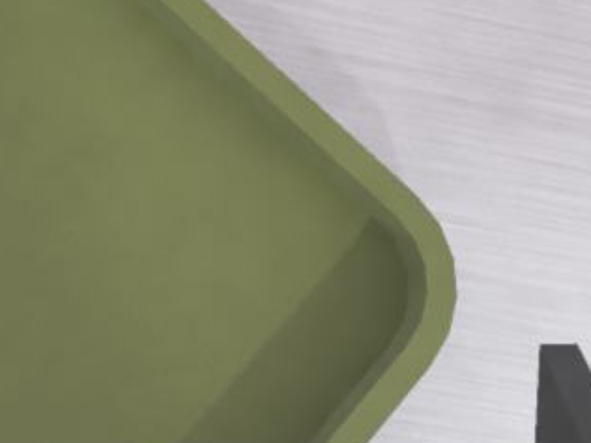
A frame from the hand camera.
For this image, determine the depth of point column 107, row 367. I need it in m.

0.234 metres

How far would I have to move to get from point column 440, row 10 to point column 354, row 243 in a straight line (m)?

0.065 metres

Estimate the camera's range to point column 354, row 243. I need it in m.

0.247 metres

How far from the camera would you say point column 470, row 242 is (m)?

0.255 metres

What distance separates point column 470, row 242 from point column 107, row 367 (m)?

0.091 metres

Quick check: how far is point column 229, row 391 from point column 408, row 55 (m)?

0.093 metres

How far does point column 229, row 391 lie from the point of view of this shot (m)?

0.238 metres

